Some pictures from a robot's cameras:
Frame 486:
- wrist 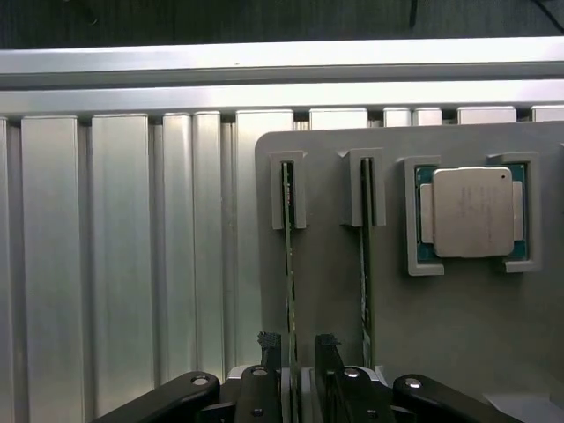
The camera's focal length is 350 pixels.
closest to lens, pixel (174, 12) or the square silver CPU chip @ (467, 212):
the square silver CPU chip @ (467, 212)
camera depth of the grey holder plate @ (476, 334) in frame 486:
178 mm
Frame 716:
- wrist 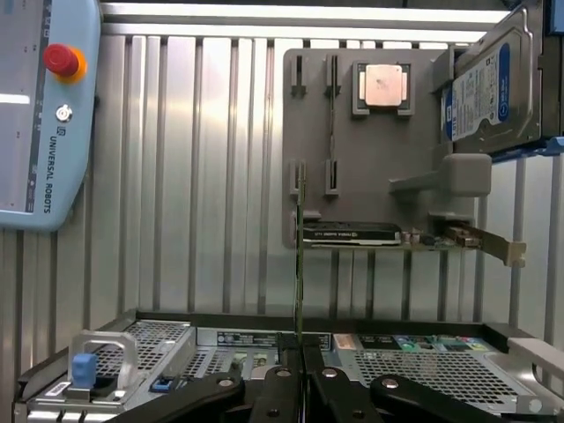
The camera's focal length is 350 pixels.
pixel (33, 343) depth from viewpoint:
388 mm
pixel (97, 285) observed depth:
388 mm
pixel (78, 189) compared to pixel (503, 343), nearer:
pixel (503, 343)
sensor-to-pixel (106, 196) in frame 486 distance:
189 mm
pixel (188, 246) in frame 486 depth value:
189 mm
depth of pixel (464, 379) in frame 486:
179 mm
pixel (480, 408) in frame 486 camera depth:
86 mm
